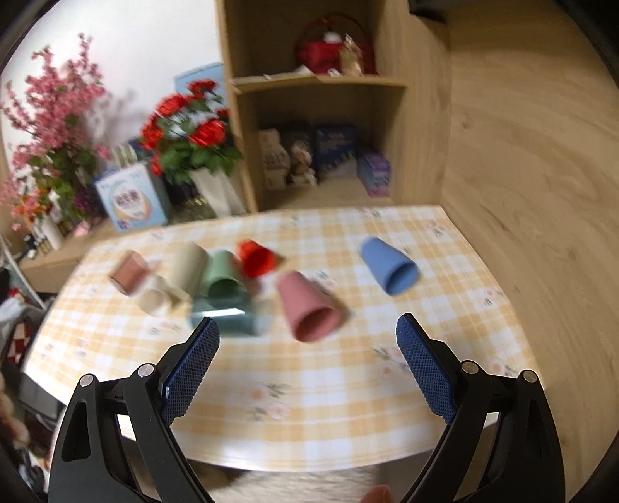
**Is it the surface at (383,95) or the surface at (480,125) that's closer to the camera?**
The surface at (480,125).

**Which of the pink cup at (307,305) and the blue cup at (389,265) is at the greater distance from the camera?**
The blue cup.

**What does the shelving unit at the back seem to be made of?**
Light-coloured wood or wood-look board

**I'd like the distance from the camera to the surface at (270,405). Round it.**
Around 27 cm.

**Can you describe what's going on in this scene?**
A two-fingered gripper with dark blue textured pads reaches over a table where several cups in different colours are lying on their sides or tilted. Behind the table there are pink and red flowers on the left and a wooden shelf holding a red bag and some boxes. A wood-grain panel runs along the right side.

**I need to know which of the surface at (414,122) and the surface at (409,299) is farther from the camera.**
The surface at (414,122).

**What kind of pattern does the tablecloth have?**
It has a pale yellow and white checked pattern with small floral designs.

